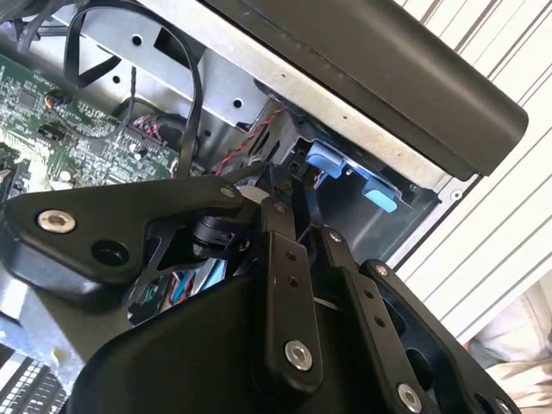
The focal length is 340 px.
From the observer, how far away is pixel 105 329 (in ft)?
0.216

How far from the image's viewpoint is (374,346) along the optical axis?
73 mm

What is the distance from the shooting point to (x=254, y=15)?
11.3 centimetres

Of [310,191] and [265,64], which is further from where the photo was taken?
[310,191]

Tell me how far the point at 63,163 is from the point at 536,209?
451mm

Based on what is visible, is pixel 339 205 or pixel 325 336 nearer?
pixel 325 336

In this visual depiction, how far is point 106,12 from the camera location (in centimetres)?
16.9

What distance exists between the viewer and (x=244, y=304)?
0.264ft

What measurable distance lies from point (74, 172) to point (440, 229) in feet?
1.157

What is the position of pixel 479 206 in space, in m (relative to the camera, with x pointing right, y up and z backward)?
(0.208, 0.000, -0.344)

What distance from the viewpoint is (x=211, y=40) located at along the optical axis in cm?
11.6

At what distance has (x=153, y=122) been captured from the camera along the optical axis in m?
0.265

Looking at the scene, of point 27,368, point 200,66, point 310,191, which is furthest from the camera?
point 27,368

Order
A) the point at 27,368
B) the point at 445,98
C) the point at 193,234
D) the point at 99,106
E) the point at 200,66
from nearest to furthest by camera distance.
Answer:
the point at 193,234 → the point at 445,98 → the point at 200,66 → the point at 99,106 → the point at 27,368

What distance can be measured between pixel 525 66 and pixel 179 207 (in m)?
0.332

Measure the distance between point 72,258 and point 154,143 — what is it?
0.231 metres

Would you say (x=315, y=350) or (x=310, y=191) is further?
(x=310, y=191)

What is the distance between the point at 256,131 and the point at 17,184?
22.7 cm

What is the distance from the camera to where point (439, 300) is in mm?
392

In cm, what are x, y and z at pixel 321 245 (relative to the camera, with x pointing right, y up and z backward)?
(1.6, -1.3, -11.7)

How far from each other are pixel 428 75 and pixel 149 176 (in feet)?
0.773

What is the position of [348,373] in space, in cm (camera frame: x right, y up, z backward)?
(1.6, -3.7, -7.4)

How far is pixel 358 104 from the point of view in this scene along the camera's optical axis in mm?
128
